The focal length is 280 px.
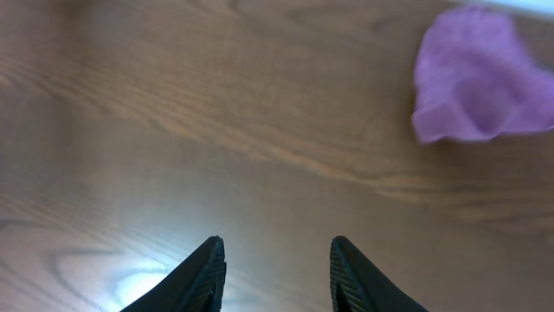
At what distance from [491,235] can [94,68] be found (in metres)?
0.637

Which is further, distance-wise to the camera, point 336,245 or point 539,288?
point 539,288

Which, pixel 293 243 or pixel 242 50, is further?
pixel 242 50

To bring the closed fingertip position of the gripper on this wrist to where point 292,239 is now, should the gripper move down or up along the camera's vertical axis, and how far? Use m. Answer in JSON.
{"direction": "down", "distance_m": 0.080}

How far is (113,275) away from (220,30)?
0.398 m

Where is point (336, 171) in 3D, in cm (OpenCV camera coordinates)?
(8.8, 2.3, 39.9)

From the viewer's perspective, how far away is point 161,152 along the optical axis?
16.36 inches

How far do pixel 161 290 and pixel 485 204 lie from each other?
450 millimetres

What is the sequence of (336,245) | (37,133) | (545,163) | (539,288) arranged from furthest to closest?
(37,133)
(545,163)
(539,288)
(336,245)

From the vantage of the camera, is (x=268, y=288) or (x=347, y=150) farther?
(x=347, y=150)

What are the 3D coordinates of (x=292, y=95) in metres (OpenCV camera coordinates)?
(0.027, -0.090, 0.429)

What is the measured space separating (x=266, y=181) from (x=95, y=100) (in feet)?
0.985

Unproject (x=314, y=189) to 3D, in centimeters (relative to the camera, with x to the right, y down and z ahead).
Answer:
(5.6, 4.9, 39.4)

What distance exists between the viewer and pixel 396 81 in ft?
1.404

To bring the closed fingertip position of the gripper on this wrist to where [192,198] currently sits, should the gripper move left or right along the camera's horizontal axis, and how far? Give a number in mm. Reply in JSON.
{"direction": "left", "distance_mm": 115}

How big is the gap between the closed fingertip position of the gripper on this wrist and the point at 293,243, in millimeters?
297

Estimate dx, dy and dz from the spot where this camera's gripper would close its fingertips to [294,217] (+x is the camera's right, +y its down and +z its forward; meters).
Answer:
(0.028, 0.051, 0.292)

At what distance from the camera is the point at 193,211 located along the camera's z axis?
0.393 m

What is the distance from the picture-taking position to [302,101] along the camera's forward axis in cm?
42.6

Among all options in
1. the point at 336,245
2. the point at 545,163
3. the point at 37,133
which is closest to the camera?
the point at 336,245

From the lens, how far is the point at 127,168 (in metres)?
0.412

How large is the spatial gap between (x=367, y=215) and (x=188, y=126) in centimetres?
28.8

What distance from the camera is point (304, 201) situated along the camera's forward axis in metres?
0.391

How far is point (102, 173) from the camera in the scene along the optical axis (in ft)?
1.351

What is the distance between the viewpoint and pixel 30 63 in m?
0.460

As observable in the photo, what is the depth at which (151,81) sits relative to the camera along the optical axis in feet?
1.456

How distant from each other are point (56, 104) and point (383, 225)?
1.730 ft
